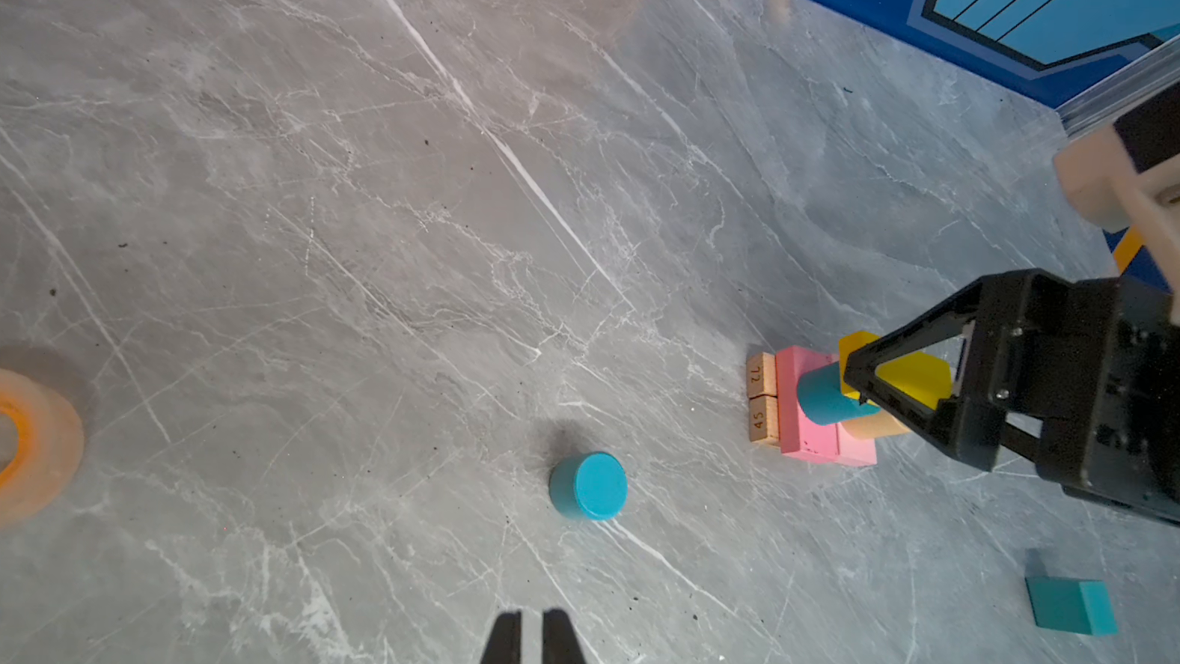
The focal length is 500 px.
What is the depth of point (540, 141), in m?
0.315
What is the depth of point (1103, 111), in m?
0.618
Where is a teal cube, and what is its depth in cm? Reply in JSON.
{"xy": [1068, 602], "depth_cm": 33.5}
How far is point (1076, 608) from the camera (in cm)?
33.2
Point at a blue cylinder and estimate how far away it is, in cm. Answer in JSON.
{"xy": [588, 478], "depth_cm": 23.1}
